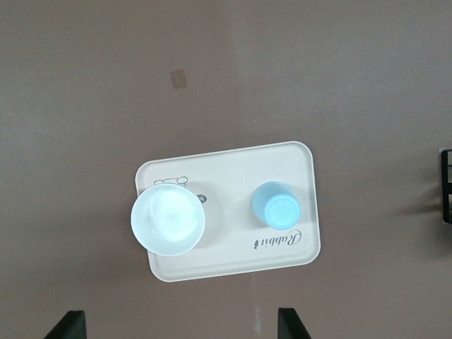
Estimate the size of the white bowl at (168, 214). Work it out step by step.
True size ~ 12.0 cm
Opposite edges: (131, 219), (205, 219)
Size in pixels = 205 - 131 = 74 px
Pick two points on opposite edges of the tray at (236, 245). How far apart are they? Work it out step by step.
True size ~ 22.0 cm
Opposite edges: (221, 152), (238, 273)
Size in pixels = sqrt((238 - 221)**2 + (273 - 152)**2) = 122 px
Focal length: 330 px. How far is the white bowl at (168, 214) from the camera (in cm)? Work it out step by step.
Distance = focal length * true size / size in pixels = 330 * 12.0 / 74 = 53.5 cm
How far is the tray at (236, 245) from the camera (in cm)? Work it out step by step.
Distance = focal length * true size / size in pixels = 330 * 22.0 / 122 = 59.5 cm
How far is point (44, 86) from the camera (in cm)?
54.7
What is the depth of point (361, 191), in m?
0.57
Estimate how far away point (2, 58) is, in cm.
54.1
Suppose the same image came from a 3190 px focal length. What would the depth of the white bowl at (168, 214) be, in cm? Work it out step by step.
Distance = focal length * true size / size in pixels = 3190 * 12.0 / 74 = 517.3 cm
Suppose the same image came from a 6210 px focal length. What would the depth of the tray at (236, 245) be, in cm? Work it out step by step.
Distance = focal length * true size / size in pixels = 6210 * 22.0 / 122 = 1119.8 cm
